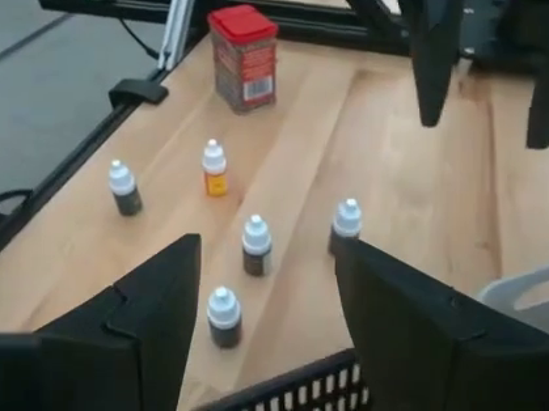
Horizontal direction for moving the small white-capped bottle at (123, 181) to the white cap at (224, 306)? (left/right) right
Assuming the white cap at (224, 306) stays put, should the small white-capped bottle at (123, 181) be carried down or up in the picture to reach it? down
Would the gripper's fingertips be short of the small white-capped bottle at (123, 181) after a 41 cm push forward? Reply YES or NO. NO.
